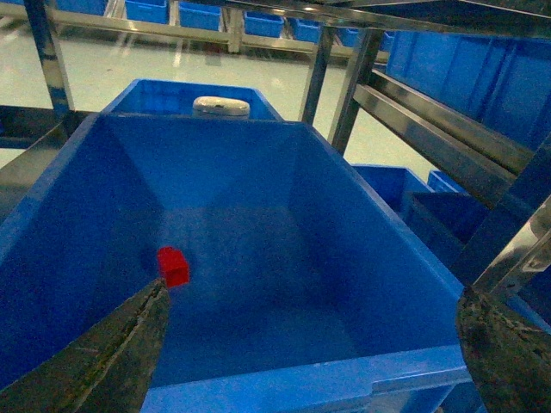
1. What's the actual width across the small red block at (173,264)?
Somewhere near 3.5 centimetres.
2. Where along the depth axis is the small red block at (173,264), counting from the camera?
That's 46.0 centimetres.
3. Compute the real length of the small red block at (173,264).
Estimated 5.5 centimetres.
